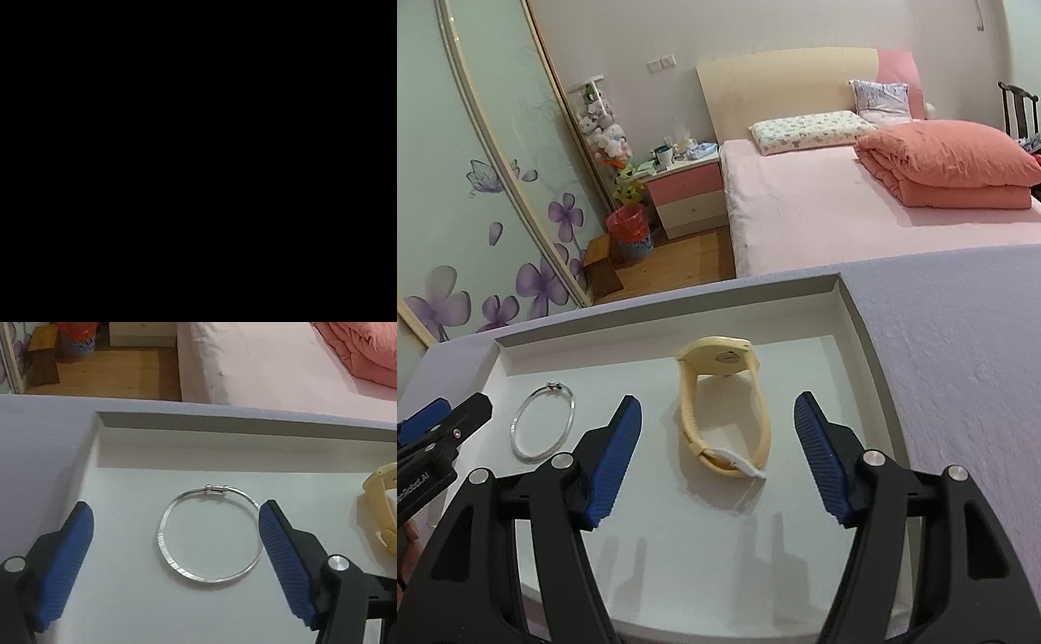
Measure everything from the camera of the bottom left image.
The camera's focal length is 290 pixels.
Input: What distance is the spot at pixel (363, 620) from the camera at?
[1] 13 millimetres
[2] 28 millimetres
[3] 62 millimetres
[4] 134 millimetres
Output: 3
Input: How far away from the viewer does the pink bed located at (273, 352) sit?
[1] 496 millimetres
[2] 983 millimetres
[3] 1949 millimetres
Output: 2
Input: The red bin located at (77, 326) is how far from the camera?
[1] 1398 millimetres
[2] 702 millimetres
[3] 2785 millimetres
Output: 1
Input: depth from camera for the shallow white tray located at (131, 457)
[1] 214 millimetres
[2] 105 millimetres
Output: 1
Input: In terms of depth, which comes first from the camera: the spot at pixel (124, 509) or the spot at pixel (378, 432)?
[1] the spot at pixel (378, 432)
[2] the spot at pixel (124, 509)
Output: 2
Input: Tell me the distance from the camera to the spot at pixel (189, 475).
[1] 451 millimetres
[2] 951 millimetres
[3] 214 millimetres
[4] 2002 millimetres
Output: 3
